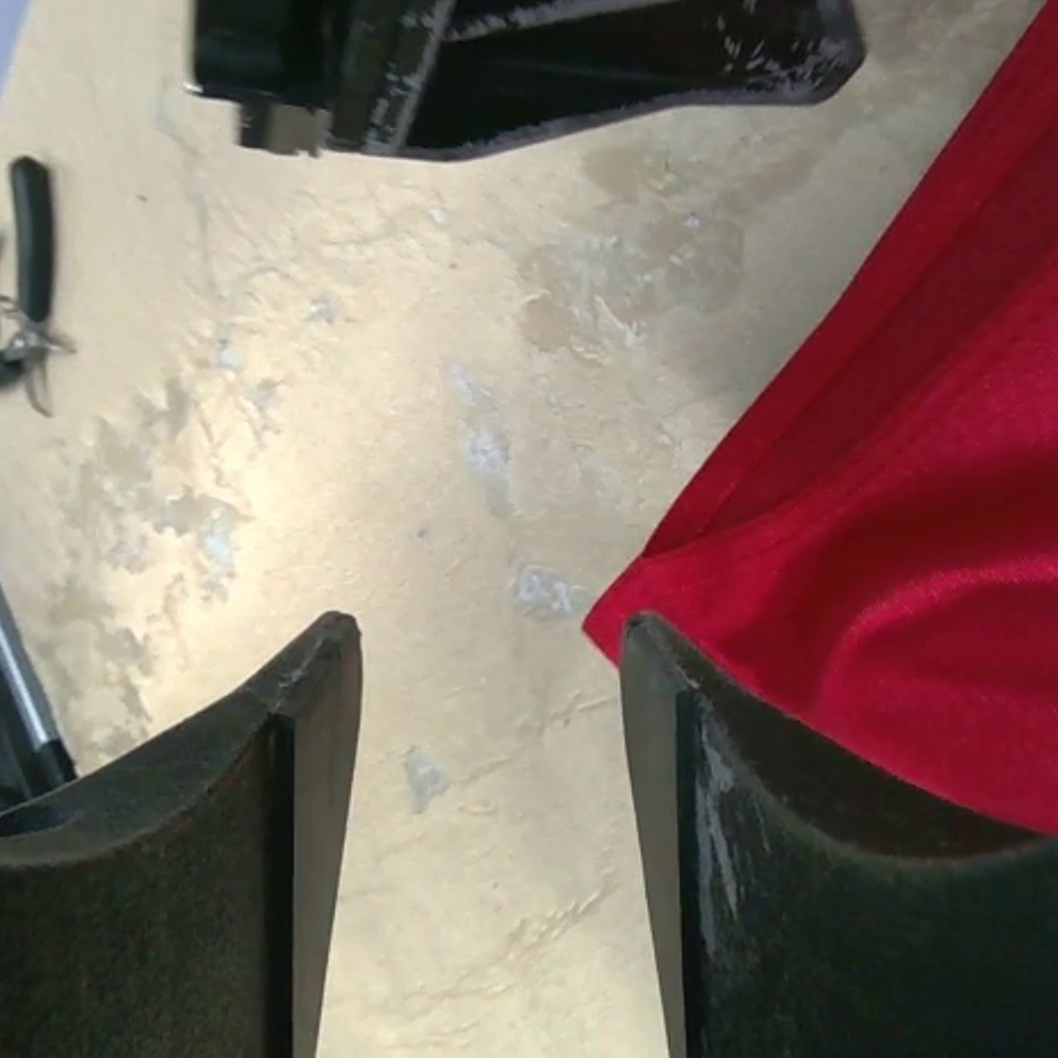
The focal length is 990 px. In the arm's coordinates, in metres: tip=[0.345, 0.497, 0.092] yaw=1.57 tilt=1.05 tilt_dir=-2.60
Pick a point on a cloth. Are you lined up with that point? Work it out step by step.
Cloth: at (1047, 543)
Spot straight below the gripper: (708, 590)
Offset right in the picture ≈ 0.060 m
Offset up in the picture ≈ 0.012 m
Picture right, in the arm's axes = (cos(yaw), sin(yaw)) = (cos(1.57), sin(1.57)) = (0.001, 1.000)
Picture up, in the arm's axes = (-sin(yaw), cos(yaw)) = (-1.000, 0.001)
Move = offset right × picture right + offset up × picture up = 0.060 × (0.001, 1.000) + 0.012 × (-1.000, 0.001) = (-0.012, 0.060) m
New position = tip + move = (0.345, 0.497) + (-0.012, 0.060) = (0.333, 0.557) m
Distance to move = √((-0.012)² + 0.060²) = 0.061 m
Lined up (within 0.02 m)? 0.061 ≥ 0.02, so no
